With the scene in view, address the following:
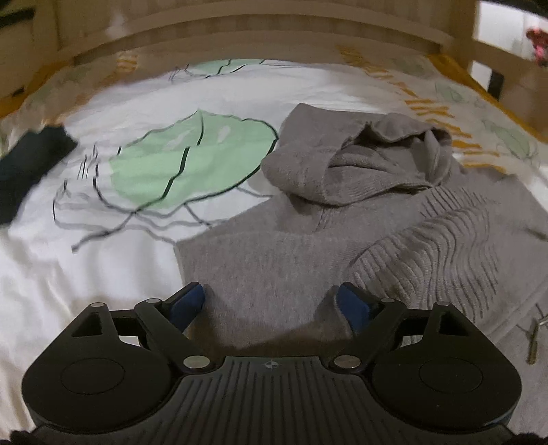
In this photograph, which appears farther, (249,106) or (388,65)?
(388,65)

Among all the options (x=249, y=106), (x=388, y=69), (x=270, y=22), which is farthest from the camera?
(x=270, y=22)

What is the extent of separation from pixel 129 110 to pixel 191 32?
2.195 feet

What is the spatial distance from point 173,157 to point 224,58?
1.860ft

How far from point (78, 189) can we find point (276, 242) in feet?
0.773

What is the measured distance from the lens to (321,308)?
132 mm

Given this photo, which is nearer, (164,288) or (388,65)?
(164,288)

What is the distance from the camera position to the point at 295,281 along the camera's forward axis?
0.481 feet

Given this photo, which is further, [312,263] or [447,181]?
[447,181]

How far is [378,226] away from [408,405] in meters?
0.150

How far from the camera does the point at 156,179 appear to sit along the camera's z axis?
9.73 inches

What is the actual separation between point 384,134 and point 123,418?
301 mm

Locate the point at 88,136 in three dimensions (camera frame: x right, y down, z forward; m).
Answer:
(-0.321, -0.164, 0.343)

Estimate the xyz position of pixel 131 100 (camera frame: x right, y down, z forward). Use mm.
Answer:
(-269, -250, 394)

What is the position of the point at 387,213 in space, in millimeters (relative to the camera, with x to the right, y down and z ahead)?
(91, -12, 184)

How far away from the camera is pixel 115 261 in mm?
165

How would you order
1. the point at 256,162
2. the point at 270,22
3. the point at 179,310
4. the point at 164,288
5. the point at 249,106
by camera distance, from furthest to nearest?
the point at 270,22
the point at 249,106
the point at 256,162
the point at 164,288
the point at 179,310

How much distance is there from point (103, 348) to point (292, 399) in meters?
0.055

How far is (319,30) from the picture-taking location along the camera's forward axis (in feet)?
2.524

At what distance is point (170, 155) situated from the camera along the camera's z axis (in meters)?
0.272

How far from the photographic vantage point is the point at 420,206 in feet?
0.604

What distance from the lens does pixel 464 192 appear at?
0.190m

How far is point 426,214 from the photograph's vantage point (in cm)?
17.9
